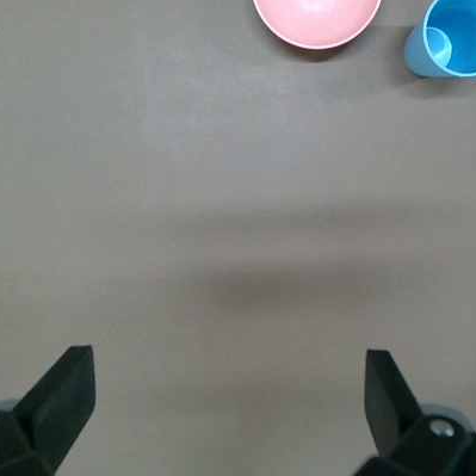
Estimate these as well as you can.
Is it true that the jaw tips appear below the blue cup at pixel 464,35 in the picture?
Yes.
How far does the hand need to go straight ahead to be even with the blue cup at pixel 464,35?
34.2 centimeters forward.
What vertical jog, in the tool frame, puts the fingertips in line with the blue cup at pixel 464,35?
Move the gripper 18.6 centimeters up.
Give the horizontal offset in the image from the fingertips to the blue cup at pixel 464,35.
Looks like 22.5 centimeters to the right.
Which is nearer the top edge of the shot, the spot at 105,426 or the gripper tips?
The gripper tips are nearer the top of the shot than the spot at 105,426.
